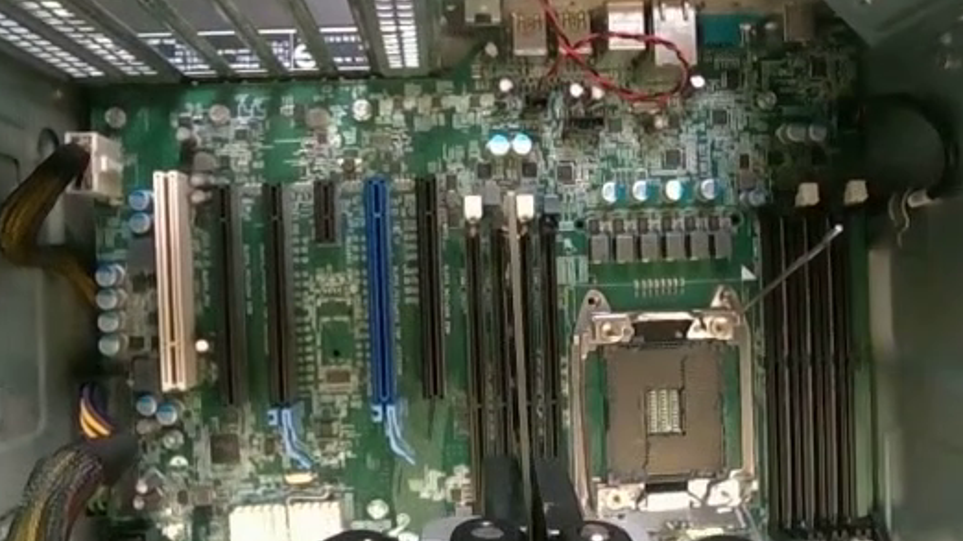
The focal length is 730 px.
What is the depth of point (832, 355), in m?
0.309
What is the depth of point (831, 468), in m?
0.308
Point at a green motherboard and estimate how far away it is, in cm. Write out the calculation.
Pixel: (406, 239)
Edge pixels: (108, 351), (761, 269)
Size in pixels = sqrt((761 - 108)**2 + (351 - 269)**2) = 658 px
True size ~ 27.2 cm
Depth = focal length * true size / size in pixels = 730 * 27.2 / 658 = 30.2 cm
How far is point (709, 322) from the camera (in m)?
0.305
